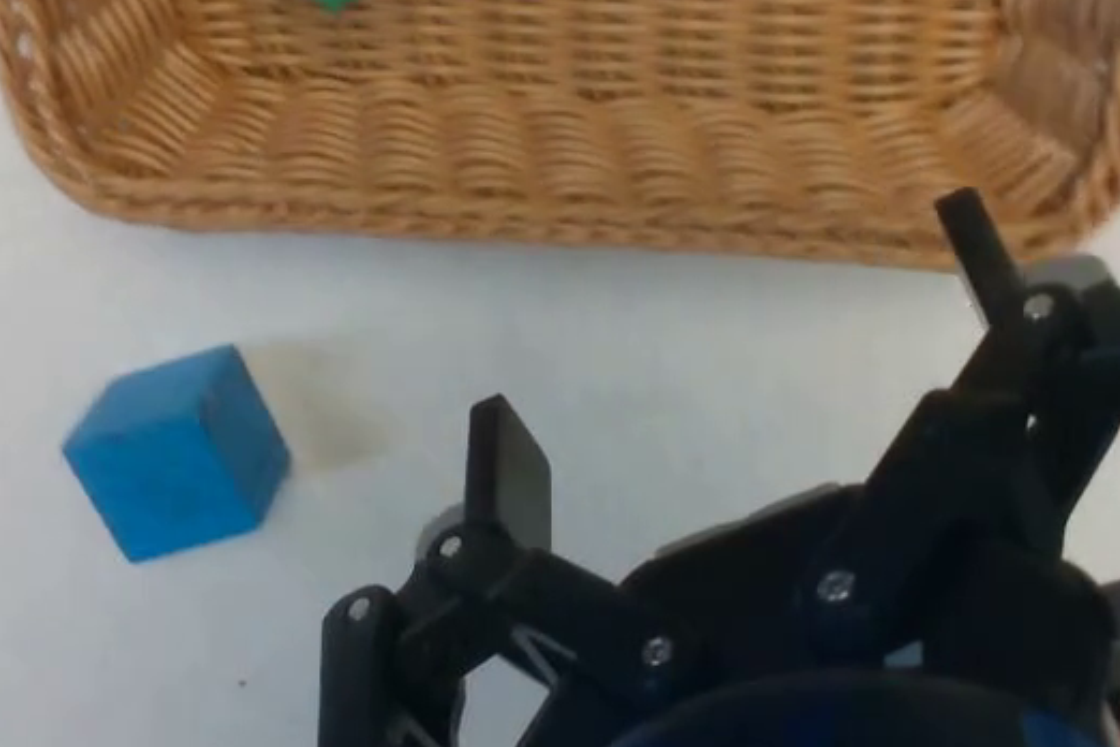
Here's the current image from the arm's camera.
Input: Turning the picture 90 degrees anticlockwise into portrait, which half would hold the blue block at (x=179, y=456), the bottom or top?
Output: bottom
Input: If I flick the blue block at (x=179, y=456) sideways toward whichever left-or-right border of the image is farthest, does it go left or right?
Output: right
